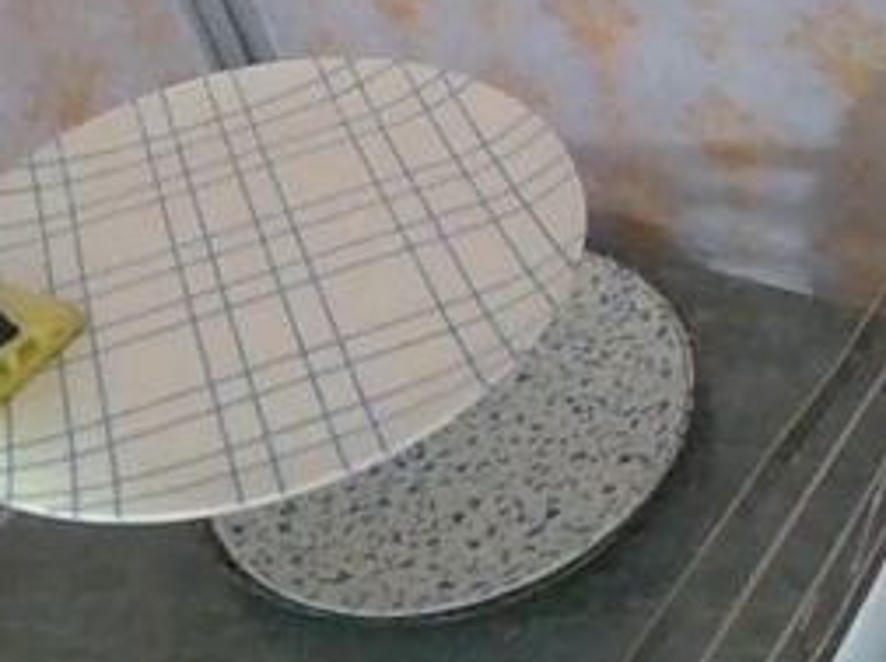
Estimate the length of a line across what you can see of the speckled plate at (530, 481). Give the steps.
Physical size ≈ 22.9 cm
Edge pixels: (307, 607), (687, 337)
Apparent size = √((687 − 307)² + (607 − 337)²) = 466 px
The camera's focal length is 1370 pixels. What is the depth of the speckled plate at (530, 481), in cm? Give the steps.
Distance = focal length × physical size ÷ apparent size = 1370 × 22.9 ÷ 466 = 67.3 cm
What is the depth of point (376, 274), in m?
0.472
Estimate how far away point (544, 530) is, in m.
0.624
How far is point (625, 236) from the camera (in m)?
0.798
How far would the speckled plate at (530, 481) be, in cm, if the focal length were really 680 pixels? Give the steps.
Distance = focal length × physical size ÷ apparent size = 680 × 22.9 ÷ 466 = 33.4 cm
